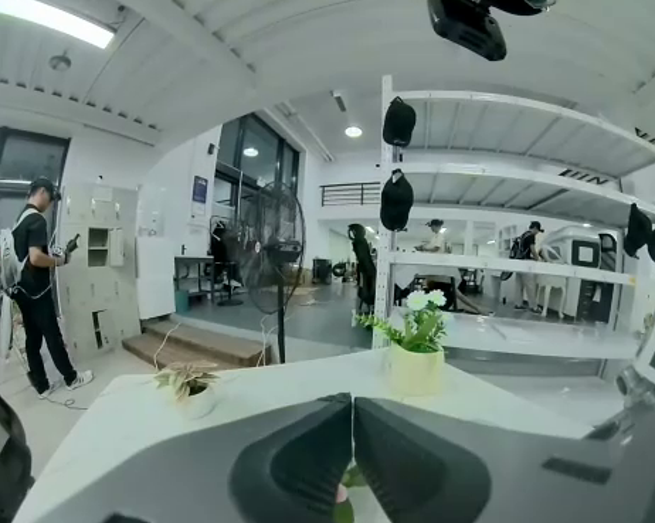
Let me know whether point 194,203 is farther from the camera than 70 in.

yes

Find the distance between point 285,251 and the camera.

131.1 cm

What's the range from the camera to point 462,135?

117.5 cm

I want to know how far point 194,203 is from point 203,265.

108.8 cm

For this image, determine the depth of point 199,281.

348.9 cm

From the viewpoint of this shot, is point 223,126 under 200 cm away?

no

